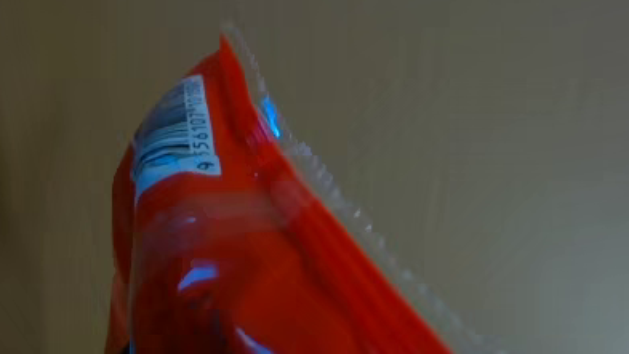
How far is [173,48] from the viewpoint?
0.174 m

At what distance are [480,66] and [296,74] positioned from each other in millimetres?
69

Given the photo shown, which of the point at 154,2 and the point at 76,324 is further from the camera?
the point at 76,324

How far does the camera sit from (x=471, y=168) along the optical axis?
0.228m

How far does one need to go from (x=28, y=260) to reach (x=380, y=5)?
0.177 metres

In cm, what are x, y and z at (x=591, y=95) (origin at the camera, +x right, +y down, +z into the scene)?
(10.7, -3.2, 21.9)

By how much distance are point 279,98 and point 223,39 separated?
31mm

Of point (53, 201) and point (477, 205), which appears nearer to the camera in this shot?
point (53, 201)

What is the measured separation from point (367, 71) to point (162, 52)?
7.4 centimetres

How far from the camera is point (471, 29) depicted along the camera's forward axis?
193mm

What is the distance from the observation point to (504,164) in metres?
0.230

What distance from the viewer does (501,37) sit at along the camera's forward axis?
197mm

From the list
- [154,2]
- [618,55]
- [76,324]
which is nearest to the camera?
[154,2]

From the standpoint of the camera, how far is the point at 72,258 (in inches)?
8.45

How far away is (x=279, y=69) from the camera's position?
18.6 cm

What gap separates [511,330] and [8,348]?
0.842ft

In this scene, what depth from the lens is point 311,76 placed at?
0.190 m

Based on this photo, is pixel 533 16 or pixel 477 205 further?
pixel 477 205

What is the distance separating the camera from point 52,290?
0.732ft

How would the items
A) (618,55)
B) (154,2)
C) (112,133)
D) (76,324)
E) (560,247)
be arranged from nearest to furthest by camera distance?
(154,2) → (112,133) → (618,55) → (76,324) → (560,247)

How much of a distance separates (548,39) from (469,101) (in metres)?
0.034

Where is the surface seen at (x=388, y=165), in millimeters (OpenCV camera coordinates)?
(29, -5, 219)

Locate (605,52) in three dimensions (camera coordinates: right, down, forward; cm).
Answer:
(10.7, -4.7, 20.9)
